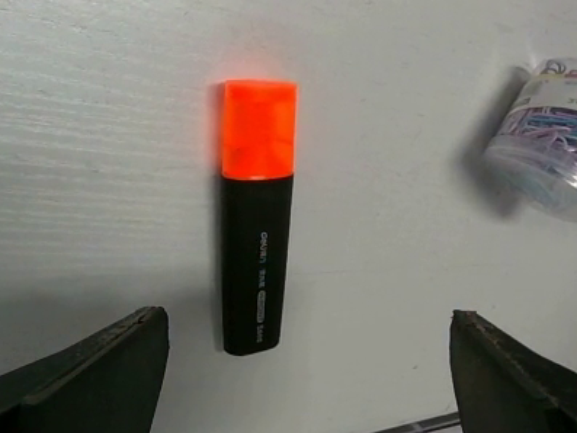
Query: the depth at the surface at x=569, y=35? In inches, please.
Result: about 11.1 inches
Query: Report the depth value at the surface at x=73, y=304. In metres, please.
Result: about 0.197 metres
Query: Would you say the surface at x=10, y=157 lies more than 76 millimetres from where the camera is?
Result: yes
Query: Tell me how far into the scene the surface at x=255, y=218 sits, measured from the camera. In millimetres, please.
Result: about 206 millimetres
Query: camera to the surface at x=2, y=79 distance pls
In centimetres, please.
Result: about 17.1 centimetres
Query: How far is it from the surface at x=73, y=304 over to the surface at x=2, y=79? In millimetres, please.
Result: about 75 millimetres
